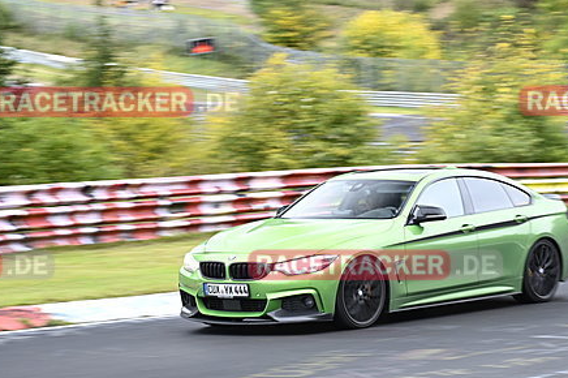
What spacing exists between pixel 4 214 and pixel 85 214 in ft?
4.28

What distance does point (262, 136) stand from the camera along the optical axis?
23651 mm

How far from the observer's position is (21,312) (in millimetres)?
12923

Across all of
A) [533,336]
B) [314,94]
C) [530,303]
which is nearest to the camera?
[533,336]

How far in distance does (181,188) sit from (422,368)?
10729 mm

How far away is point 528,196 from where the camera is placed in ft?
42.6

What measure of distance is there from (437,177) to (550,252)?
1.67 m

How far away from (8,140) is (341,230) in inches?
425

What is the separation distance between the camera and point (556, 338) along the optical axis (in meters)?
10.5

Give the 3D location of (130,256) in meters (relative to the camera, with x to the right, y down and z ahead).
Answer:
(-2.09, 0.91, 17.71)

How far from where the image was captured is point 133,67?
29.1 meters

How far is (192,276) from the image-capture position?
11.4 m

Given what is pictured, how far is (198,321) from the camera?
11.9 m

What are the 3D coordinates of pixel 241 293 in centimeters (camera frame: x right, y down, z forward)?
(-36, 89, 1093)

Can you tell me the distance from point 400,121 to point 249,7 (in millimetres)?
28983

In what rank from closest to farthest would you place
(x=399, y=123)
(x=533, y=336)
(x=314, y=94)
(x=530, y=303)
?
1. (x=533, y=336)
2. (x=530, y=303)
3. (x=314, y=94)
4. (x=399, y=123)

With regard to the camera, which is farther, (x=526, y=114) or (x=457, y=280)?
(x=526, y=114)

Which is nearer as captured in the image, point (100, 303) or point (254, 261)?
point (254, 261)

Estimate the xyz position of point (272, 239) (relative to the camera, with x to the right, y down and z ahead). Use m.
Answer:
(-0.09, 0.44, 11.20)

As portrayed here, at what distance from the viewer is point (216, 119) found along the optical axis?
2444 centimetres

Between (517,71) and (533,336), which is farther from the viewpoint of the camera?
(517,71)

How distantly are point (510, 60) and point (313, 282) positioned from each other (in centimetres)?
1680

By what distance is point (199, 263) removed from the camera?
11303mm
